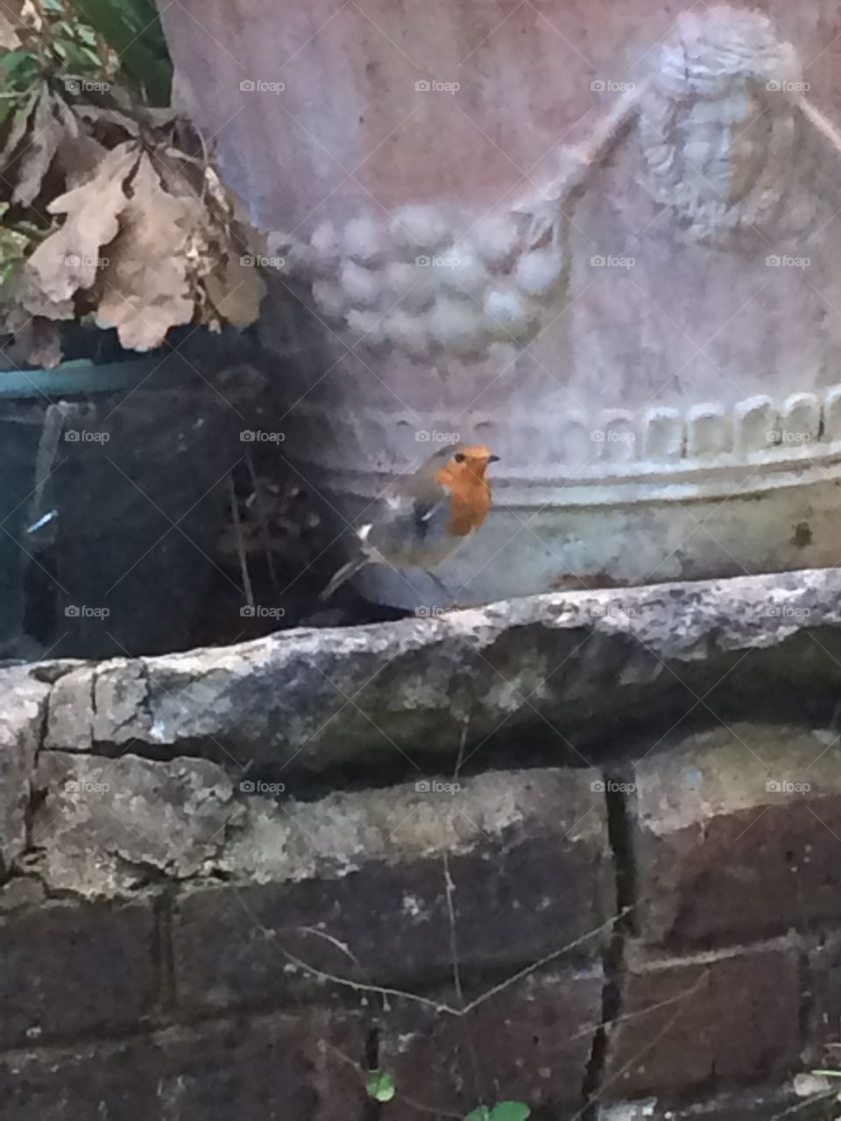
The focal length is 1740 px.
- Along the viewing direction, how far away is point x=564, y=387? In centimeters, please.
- 99.6 cm
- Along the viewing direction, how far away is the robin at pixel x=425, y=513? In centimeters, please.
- 97.1 cm
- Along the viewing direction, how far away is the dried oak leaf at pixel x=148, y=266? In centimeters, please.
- 98.4 cm
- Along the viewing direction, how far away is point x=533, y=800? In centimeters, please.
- 87.0 cm
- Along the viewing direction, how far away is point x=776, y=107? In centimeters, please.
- 93.9 cm
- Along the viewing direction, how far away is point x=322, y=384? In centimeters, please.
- 105.2 cm
